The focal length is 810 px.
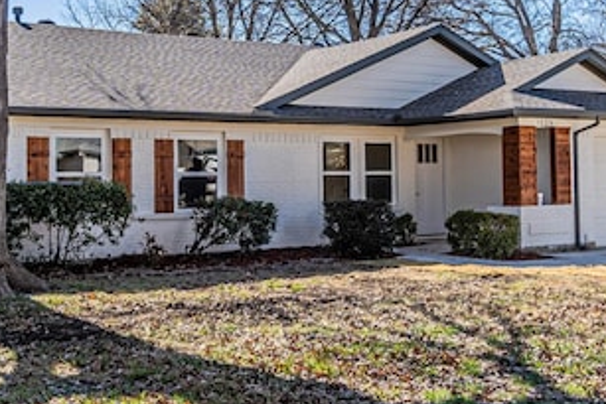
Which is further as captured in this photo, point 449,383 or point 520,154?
point 520,154

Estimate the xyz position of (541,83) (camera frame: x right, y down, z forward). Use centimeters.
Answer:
(434, -216, 1489)

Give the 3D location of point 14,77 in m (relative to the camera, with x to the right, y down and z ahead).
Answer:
(-4.74, -2.05, 13.25)

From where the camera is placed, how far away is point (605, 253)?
14188 mm

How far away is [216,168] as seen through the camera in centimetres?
1422

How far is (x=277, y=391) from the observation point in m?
5.28

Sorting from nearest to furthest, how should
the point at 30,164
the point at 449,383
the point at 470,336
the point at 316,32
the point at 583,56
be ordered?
the point at 449,383, the point at 470,336, the point at 30,164, the point at 583,56, the point at 316,32

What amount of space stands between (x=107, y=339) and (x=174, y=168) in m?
7.04

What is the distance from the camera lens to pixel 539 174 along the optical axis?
1534 centimetres

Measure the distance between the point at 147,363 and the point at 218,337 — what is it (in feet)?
3.32

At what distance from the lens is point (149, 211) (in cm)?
1355

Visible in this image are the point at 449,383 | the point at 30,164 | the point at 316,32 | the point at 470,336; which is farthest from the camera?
the point at 316,32

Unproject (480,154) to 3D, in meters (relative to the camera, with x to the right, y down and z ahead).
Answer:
(3.45, -0.92, 15.88)

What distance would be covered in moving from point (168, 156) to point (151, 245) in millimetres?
1541

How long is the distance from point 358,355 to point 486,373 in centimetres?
99

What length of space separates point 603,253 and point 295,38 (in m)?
16.6

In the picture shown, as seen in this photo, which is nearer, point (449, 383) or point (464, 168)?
point (449, 383)

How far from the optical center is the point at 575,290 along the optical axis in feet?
31.1

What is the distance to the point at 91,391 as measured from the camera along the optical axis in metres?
5.31

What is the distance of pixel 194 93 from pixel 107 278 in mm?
4509

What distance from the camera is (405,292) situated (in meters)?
9.39

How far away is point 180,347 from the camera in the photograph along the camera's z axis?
6.60 m

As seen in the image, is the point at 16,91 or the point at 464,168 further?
the point at 464,168
